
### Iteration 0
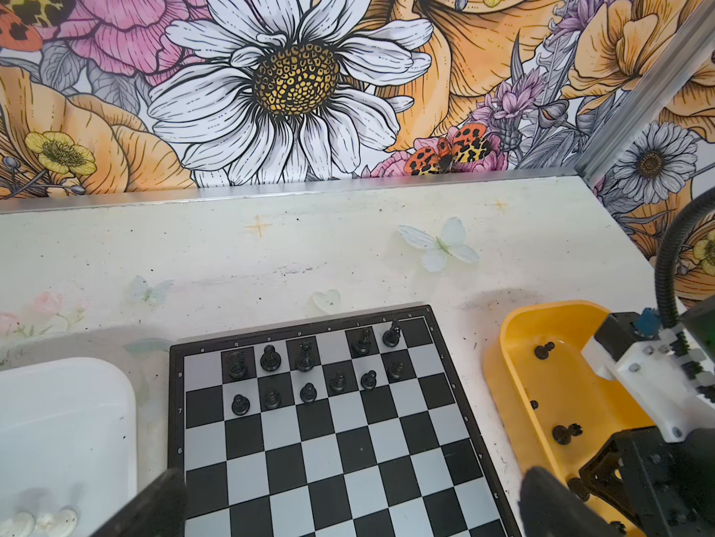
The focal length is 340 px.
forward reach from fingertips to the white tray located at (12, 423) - 6.0 in
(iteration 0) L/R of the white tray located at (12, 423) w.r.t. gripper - left

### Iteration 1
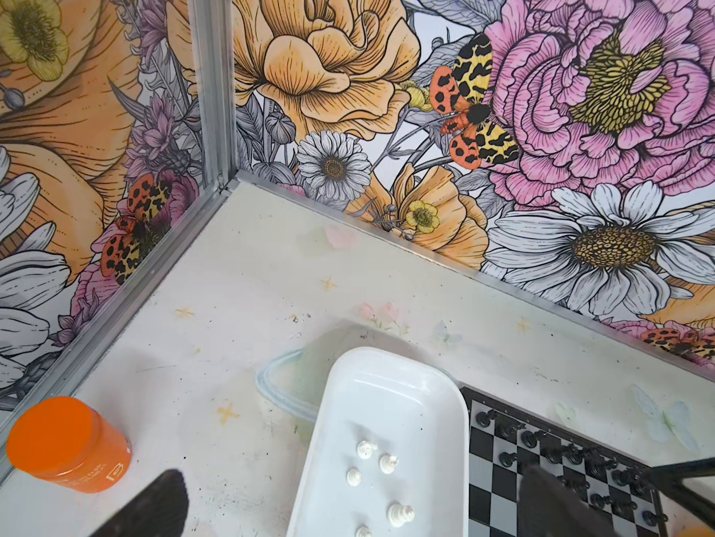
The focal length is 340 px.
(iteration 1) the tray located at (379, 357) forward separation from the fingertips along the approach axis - 10.6 in
